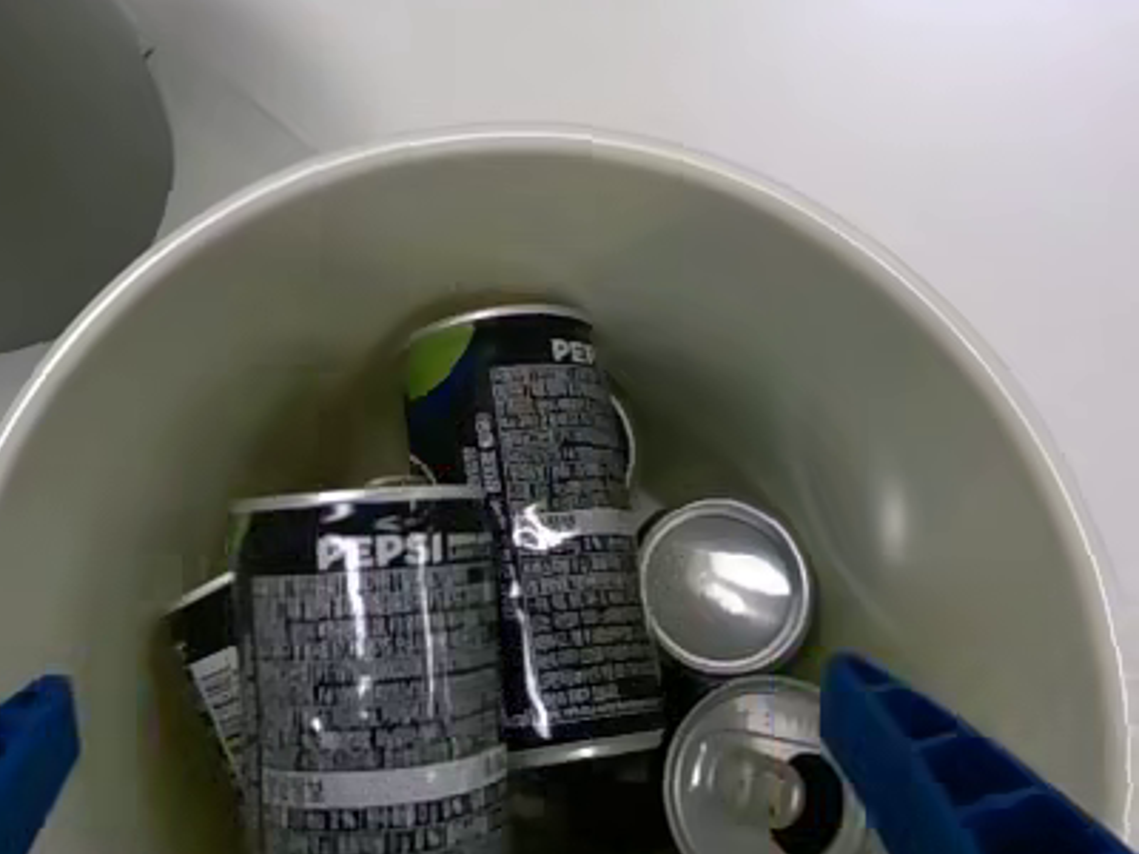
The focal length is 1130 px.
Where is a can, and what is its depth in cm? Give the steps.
Location: (377, 767)
Edges: (245, 788), (504, 775)
Apparent size = √((504 - 245)² + (788 - 775)²) = 259 px
Physical size ≈ 5.1 cm
Depth = focal length × physical size / apparent size = 1130 × 5.1 / 259 = 22.3 cm
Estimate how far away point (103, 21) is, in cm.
37.4
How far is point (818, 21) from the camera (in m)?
0.45
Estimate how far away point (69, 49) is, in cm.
34.1
